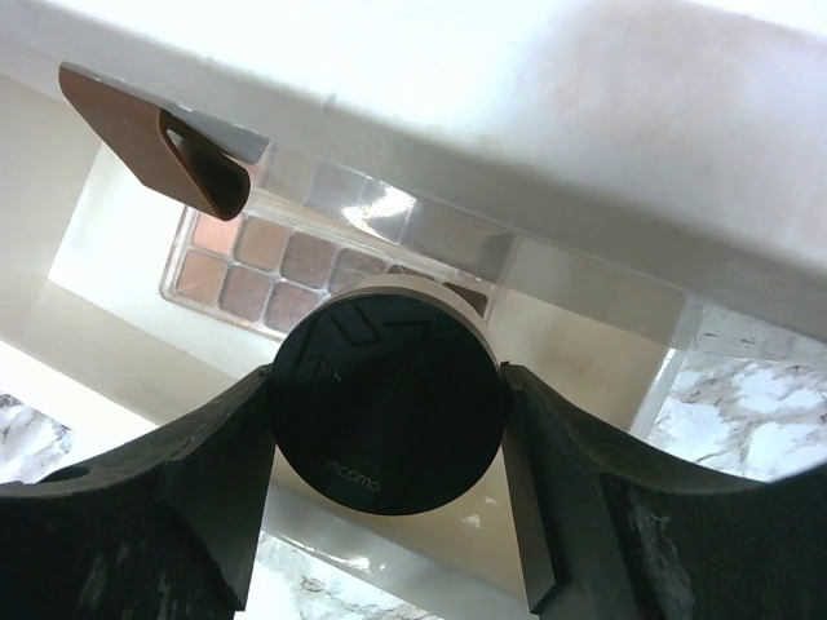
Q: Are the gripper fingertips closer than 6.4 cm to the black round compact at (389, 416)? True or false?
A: true
